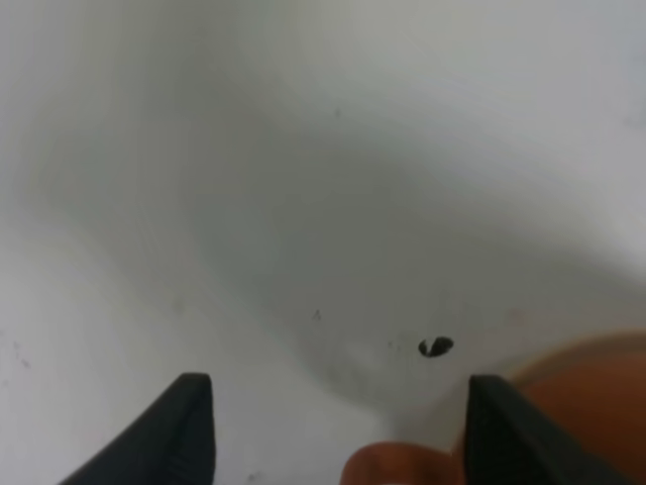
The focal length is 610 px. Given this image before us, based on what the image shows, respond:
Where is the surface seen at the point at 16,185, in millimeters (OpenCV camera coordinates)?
(-98, -19, 195)

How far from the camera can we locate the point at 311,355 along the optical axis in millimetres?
182

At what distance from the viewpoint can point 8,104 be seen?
0.639 feet

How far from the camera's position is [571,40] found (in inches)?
6.70

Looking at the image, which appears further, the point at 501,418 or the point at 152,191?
the point at 152,191

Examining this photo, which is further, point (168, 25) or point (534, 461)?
point (168, 25)

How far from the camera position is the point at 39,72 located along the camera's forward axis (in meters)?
0.193

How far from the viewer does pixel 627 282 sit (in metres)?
0.169

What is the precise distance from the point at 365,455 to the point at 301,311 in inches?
1.79

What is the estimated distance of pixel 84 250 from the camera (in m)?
0.192

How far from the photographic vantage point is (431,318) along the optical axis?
0.176m

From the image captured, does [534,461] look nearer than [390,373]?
Yes

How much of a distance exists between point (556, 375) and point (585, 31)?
0.095m

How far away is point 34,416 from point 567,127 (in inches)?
7.16

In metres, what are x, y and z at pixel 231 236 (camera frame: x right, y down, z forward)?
(-0.029, -0.003, 0.185)

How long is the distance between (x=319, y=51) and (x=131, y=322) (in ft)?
0.328

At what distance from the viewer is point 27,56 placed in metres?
0.194
